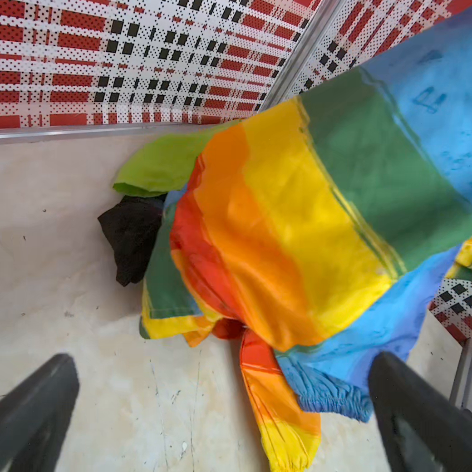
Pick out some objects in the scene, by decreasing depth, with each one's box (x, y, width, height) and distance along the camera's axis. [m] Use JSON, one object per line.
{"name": "lime green cloth", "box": [113, 121, 122, 76], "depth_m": 0.514}
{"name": "black cloth", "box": [98, 195, 67, 91], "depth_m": 0.411}

